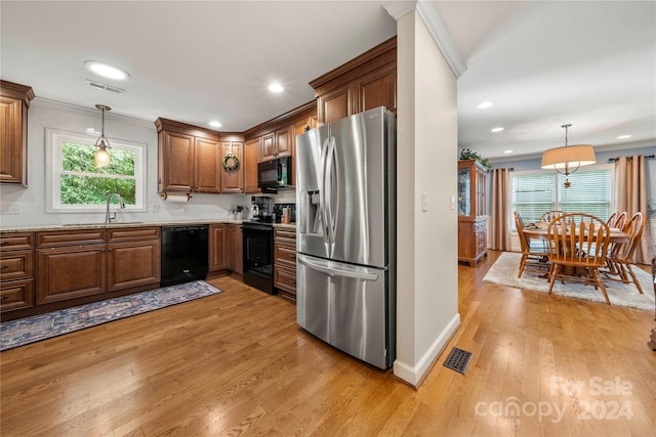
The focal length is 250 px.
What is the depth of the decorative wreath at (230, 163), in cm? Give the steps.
Edges: (230, 151), (230, 172)
True span ≈ 34.1 cm
Span in pixels = 172 - 151 = 21 px
Distance = focal length × true span / span in pixels = 250 × 34.1 / 21 = 406.0 cm
